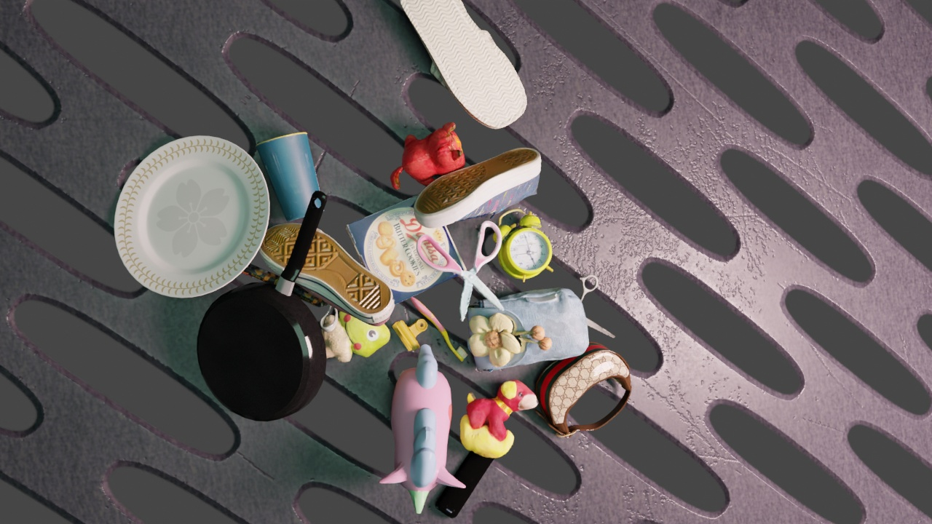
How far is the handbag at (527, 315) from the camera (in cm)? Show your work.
Opposite edges: (468, 323), (582, 304)
True size across the line of sight ≈ 18.2 cm
Size in pixels = sqrt((582 - 468)^2 + (323 - 304)^2) = 116 px
Focal length ≈ 670 px
Depth = focal length * true size / size in pixels = 670 * 18.2 / 116 = 105.1 cm
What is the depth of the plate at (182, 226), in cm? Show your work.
Opposite edges: (190, 136), (190, 298)
True size across the line of sight ≈ 23.7 cm
Size in pixels = 298 - 136 = 162 px
Depth = focal length * true size / size in pixels = 670 * 23.7 / 162 = 98.0 cm
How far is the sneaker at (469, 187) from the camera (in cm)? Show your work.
Opposite edges: (415, 214), (541, 167)
True size across the line of sight ≈ 21.2 cm
Size in pixels = sqrt((541 - 415)^2 + (214 - 167)^2) = 134 px
Depth = focal length * true size / size in pixels = 670 * 21.2 / 134 = 106.0 cm
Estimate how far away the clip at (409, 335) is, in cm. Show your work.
Opposite edges: (391, 326), (428, 326)
True size across the line of sight ≈ 5.8 cm
Size in pixels = 428 - 391 = 37 px
Depth = focal length * true size / size in pixels = 670 * 5.8 / 37 = 105.0 cm
